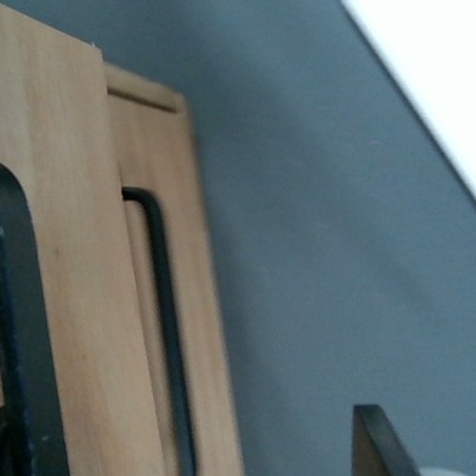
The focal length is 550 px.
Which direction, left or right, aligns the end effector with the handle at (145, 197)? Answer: Left, as far as I can tell.
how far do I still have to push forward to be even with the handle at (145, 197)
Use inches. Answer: About 5.8 inches along the axis.
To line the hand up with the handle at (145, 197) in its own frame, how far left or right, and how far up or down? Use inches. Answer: You'd move 1.2 inches left and 2.0 inches up.
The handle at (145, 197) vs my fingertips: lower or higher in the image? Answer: In the image, the handle at (145, 197) appears higher than the fingertips.
